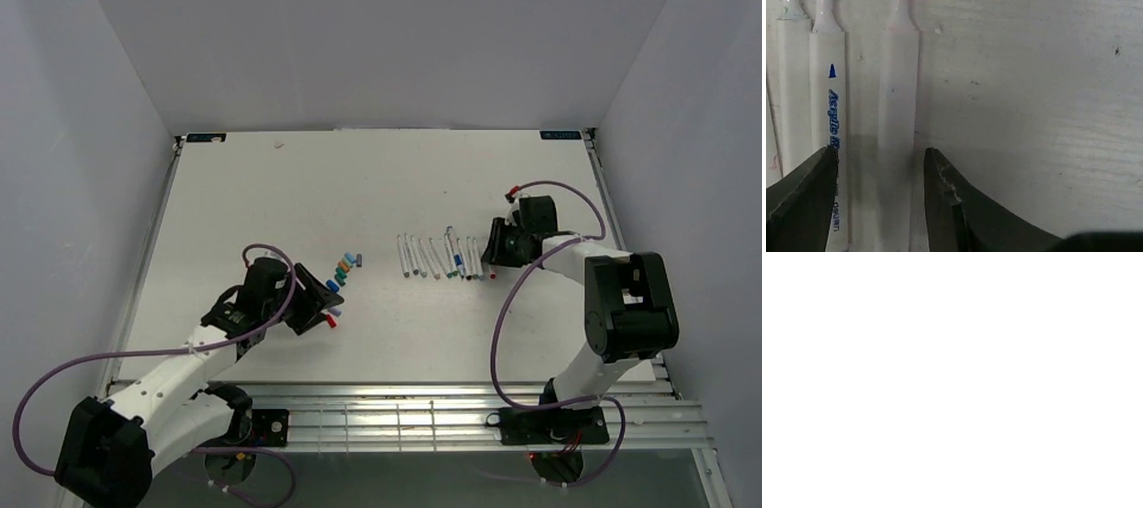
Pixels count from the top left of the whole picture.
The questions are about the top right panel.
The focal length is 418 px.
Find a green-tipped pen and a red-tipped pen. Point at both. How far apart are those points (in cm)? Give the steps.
Green-tipped pen: at (793, 86), depth ≈ 14.9 cm
Red-tipped pen: at (897, 96), depth ≈ 14.2 cm
Gap across the image ≈ 3.7 cm
Depth gap = 14.9 − 14.2 = 0.7 cm
Distance = √(gap across the image² + depth gap²) = √(3.7² + 0.7²) = 3.8 cm
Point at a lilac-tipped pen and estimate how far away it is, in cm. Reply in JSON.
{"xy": [828, 118], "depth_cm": 15.1}
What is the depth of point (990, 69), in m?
0.136
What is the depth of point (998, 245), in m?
0.068
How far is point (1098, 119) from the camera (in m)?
0.130
